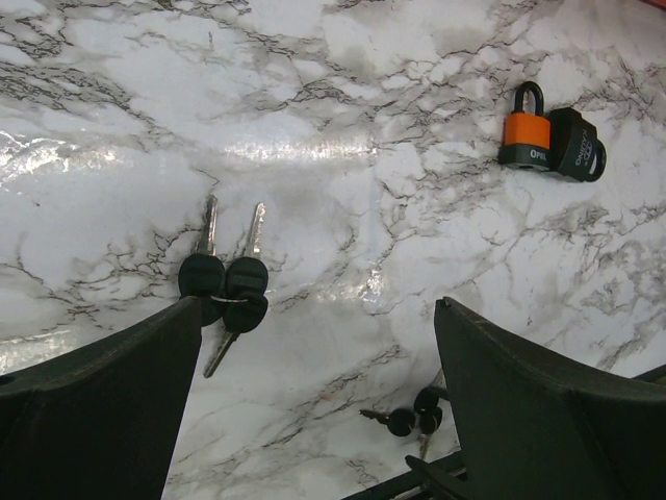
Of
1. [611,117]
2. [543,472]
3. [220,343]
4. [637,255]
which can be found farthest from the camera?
[637,255]

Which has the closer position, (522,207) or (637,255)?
(522,207)

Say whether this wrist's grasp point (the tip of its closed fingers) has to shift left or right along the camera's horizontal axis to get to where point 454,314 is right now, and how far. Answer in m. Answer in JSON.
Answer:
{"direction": "right", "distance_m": 0.043}

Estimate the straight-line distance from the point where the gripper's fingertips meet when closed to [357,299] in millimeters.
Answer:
155

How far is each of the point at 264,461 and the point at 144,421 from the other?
0.210 meters

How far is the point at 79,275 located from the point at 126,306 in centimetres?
3.0

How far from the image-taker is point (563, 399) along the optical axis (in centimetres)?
6.6

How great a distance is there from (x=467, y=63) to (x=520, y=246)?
16.8 cm

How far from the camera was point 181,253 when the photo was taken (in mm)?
242

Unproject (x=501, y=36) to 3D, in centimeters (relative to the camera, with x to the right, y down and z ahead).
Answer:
(13.6, -17.9, 33.1)

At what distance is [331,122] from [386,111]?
45 millimetres

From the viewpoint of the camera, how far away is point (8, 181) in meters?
0.201

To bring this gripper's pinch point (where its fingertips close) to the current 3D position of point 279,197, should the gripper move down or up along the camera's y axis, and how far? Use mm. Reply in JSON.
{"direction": "up", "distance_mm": 56}

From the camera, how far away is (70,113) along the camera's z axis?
0.684 ft

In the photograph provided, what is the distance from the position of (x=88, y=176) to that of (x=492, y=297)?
0.322 meters

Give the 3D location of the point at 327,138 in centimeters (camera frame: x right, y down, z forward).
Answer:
(-0.6, -7.9, 27.4)

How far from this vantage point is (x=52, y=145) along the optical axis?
207mm

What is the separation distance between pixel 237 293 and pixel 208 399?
0.074 m

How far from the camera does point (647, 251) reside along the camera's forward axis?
0.475m

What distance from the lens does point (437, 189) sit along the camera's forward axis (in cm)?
32.2

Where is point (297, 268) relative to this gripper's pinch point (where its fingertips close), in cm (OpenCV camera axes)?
(-2.0, -1.0, 12.8)

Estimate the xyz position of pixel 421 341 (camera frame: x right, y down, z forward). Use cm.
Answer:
(7.1, 7.1, 33.6)

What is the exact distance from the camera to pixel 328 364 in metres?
0.298

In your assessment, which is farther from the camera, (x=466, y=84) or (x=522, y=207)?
(x=522, y=207)

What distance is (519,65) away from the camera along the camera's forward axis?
1.131ft

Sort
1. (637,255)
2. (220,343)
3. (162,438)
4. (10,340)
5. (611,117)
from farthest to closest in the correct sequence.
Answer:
(637,255) → (611,117) → (220,343) → (10,340) → (162,438)

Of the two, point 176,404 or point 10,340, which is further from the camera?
point 10,340
